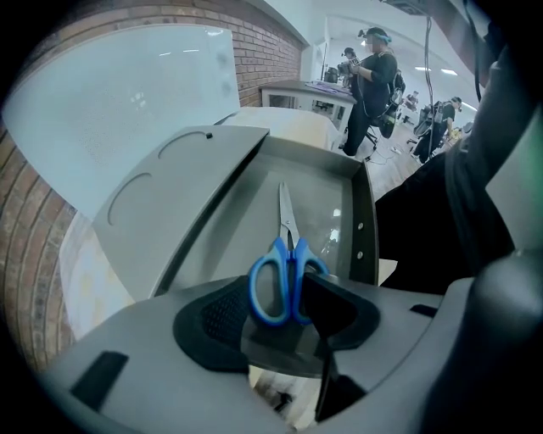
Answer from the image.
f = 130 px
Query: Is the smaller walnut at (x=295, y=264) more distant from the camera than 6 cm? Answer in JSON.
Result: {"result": null}
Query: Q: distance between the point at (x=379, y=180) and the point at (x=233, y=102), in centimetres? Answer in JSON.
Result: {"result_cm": 158.6}
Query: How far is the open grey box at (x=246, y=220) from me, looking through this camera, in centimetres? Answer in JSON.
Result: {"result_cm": 14.1}
